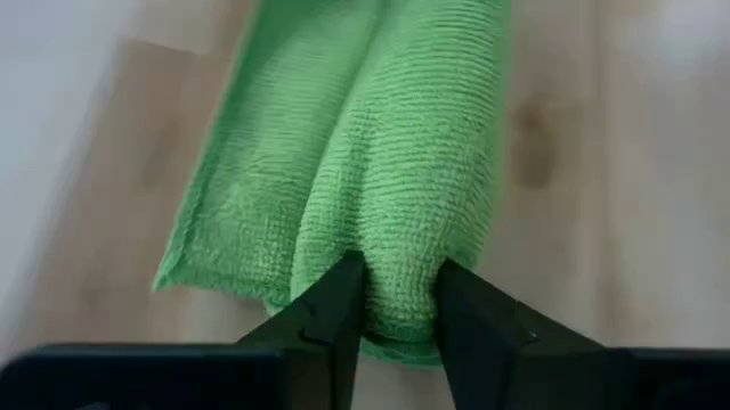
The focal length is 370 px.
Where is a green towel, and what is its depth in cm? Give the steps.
Location: (350, 163)
Endpoints: (221, 109), (497, 195)
Size in the image = sqrt((497 - 221)**2 + (195 - 109)**2) = 289 px
Real size ~ 8.1 cm
Distance from the camera = focal length * real size / size in the image = 370 * 8.1 / 289 = 10.4 cm
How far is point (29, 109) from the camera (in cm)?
9.8
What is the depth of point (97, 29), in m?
0.10
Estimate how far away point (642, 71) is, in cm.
13.4
